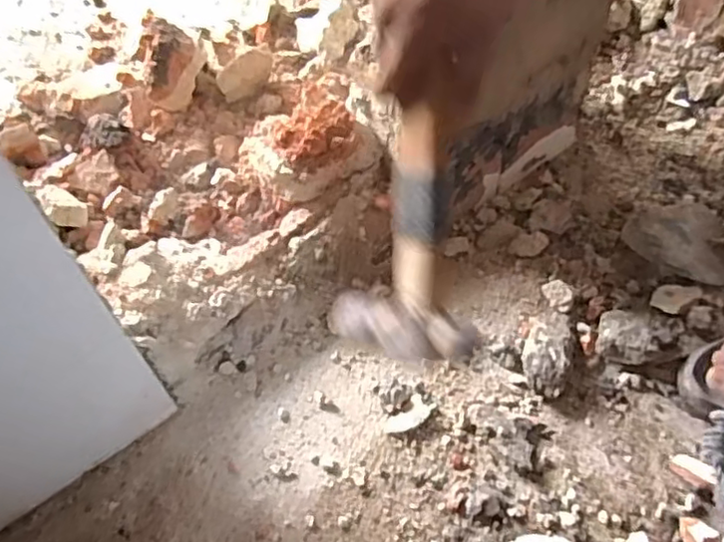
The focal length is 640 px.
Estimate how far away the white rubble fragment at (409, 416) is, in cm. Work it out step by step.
Endpoints: (386, 433), (423, 398)
True size ≈ 4.6 cm
Size in pixels = √((423 - 386)² + (433 - 398)²) = 51 px
Depth = focal length × true size / size in pixels = 640 × 4.6 / 51 = 57.7 cm
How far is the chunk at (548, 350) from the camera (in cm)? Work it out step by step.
Endpoints: (557, 312), (544, 397)
True size ≈ 8.0 cm
Size in pixels = √((557 - 544)² + (397 - 312)²) = 86 px
Depth = focal length × true size / size in pixels = 640 × 8.0 / 86 = 59.5 cm
